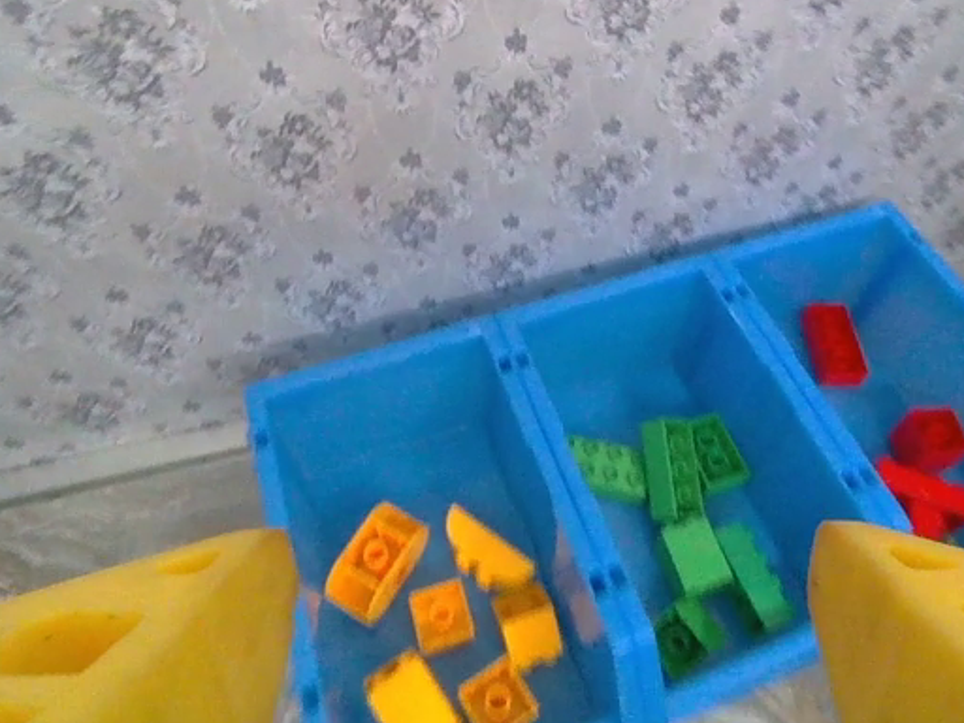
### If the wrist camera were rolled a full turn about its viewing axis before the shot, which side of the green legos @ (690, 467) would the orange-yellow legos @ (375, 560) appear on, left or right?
left

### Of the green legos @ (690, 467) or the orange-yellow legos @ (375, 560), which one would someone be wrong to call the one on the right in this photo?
the orange-yellow legos

